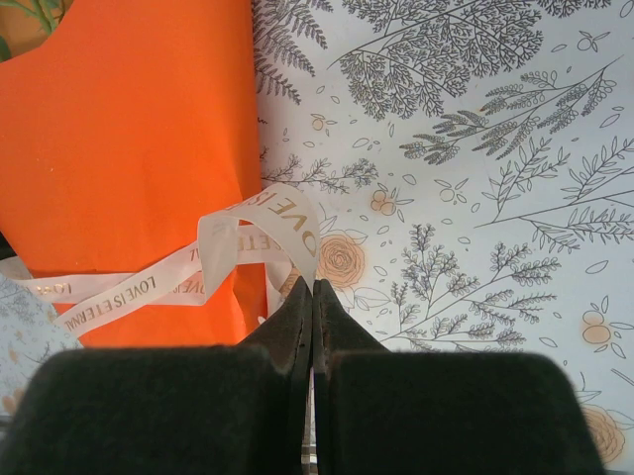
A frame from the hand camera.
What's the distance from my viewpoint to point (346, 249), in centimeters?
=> I'd say 27cm.
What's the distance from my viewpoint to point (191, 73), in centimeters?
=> I'd say 25cm.
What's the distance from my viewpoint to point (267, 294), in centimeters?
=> I'd say 28cm.
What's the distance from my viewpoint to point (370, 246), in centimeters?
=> I'd say 26cm.
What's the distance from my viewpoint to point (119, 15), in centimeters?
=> I'd say 26cm.
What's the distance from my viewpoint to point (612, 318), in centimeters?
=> I'd say 21cm.
